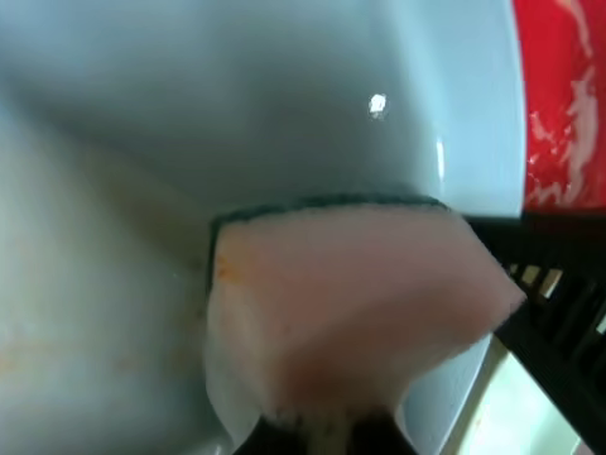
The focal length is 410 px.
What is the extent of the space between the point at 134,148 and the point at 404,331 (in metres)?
0.06

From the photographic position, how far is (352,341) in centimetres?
7.1

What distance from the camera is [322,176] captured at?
92 millimetres

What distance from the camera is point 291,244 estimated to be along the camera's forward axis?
0.08m

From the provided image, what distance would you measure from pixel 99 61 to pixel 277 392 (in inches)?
2.31

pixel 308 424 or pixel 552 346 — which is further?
pixel 552 346

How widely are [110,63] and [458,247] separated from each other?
0.07 meters

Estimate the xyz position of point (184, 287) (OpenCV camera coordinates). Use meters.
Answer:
(-0.023, 0.012, 0.083)

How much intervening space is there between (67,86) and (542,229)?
0.10 metres

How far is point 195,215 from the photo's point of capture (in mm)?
80

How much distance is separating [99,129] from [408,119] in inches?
2.61

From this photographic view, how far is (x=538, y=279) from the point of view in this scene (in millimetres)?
98

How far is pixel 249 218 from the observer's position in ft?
0.28

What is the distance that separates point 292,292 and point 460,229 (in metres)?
0.04

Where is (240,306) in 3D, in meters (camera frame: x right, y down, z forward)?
(-0.011, 0.014, 0.074)

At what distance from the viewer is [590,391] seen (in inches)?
3.52

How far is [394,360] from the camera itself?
0.07m

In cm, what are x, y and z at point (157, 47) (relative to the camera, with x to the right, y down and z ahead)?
(-2.2, -2.8, 6.5)

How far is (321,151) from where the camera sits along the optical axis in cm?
9.0

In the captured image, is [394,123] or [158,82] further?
[394,123]
